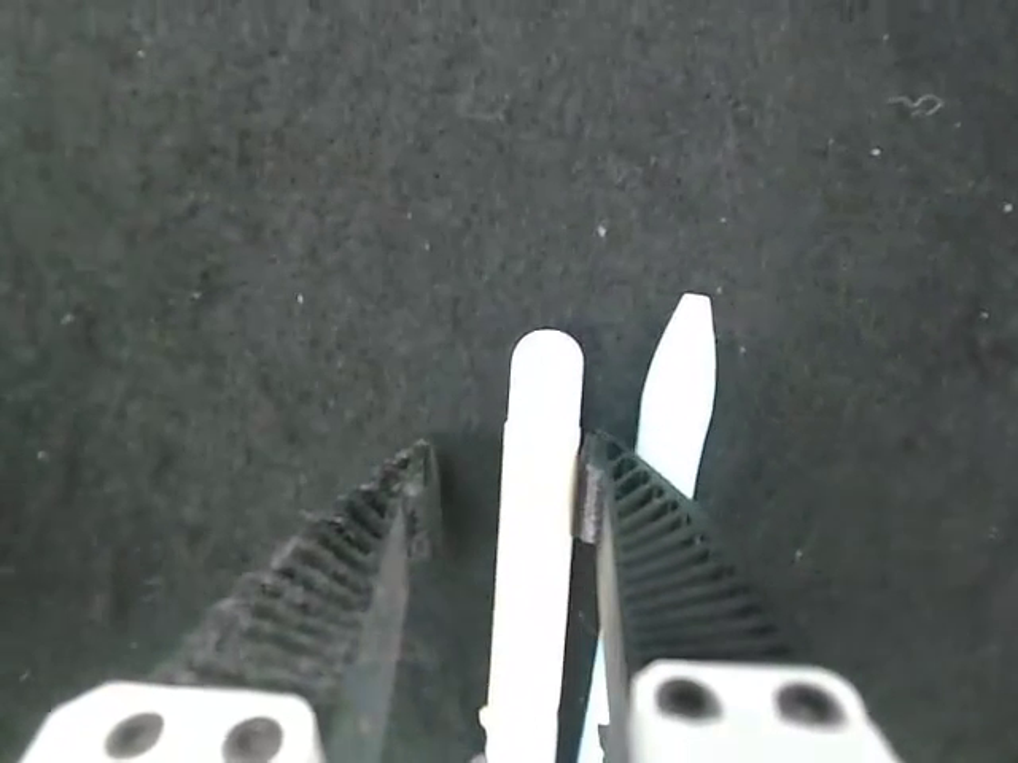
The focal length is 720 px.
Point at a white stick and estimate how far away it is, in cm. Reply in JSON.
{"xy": [546, 374], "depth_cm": 12.0}
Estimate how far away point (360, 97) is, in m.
0.114
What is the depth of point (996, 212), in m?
0.119
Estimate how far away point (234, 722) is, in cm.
7.4
